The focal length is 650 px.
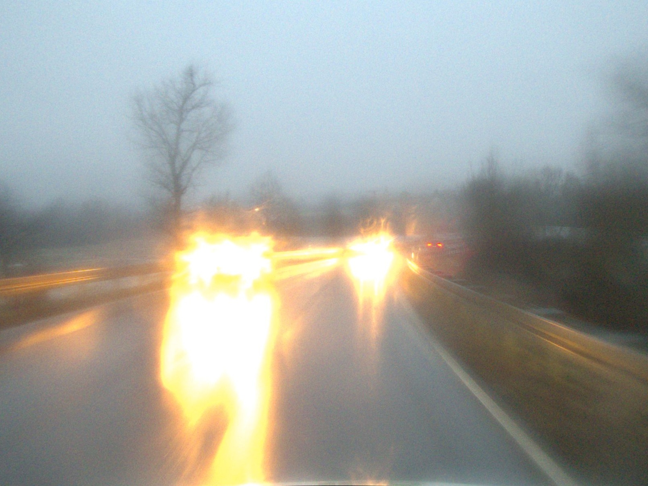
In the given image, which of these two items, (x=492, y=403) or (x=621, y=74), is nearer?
(x=492, y=403)

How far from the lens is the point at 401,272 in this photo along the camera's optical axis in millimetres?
25082

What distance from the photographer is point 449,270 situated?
15387mm

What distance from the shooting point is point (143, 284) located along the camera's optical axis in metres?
19.6

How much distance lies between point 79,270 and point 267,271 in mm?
6857

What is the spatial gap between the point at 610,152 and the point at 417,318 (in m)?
5.86

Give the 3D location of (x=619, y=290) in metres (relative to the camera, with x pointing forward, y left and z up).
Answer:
(14.74, -6.71, -1.03)

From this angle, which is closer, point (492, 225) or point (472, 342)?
point (472, 342)

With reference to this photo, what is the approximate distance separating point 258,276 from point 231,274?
0.81 metres

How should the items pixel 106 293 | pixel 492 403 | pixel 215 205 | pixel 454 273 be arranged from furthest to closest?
pixel 215 205 → pixel 106 293 → pixel 454 273 → pixel 492 403

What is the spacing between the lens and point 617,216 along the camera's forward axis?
42.4ft

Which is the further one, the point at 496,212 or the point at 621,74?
the point at 496,212

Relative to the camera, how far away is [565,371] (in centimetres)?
769

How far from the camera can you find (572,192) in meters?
14.0

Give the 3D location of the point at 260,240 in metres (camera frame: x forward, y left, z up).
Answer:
(21.55, 2.08, 0.08)

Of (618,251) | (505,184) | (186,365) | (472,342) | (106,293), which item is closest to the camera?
(186,365)

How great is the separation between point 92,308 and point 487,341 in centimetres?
808

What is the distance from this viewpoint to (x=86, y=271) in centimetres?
1508

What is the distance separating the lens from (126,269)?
17.2 m

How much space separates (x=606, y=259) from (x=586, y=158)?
7.60ft

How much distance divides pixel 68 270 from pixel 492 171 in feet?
95.0

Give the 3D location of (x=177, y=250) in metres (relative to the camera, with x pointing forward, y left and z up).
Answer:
(65.84, 14.67, -0.73)

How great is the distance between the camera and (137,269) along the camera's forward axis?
1835 cm
